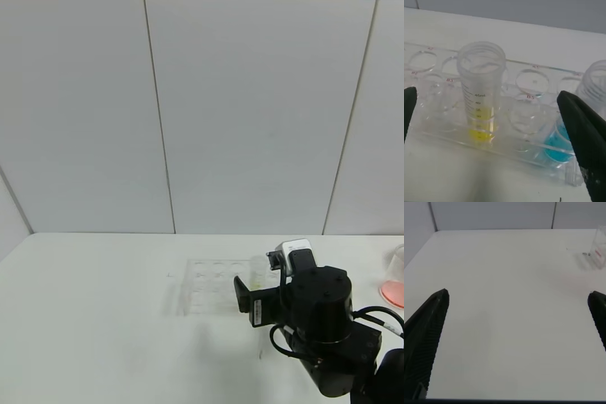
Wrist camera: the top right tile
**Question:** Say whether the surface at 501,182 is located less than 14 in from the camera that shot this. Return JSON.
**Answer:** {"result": true}

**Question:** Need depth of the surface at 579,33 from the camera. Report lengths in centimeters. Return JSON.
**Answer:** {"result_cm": 34.9}

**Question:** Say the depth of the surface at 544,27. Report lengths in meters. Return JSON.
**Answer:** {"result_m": 0.351}

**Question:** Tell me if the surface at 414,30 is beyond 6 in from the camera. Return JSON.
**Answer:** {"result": true}

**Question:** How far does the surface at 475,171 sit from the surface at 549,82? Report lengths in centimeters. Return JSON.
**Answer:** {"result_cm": 15.7}

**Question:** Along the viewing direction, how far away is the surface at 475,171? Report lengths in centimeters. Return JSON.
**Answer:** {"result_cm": 19.5}

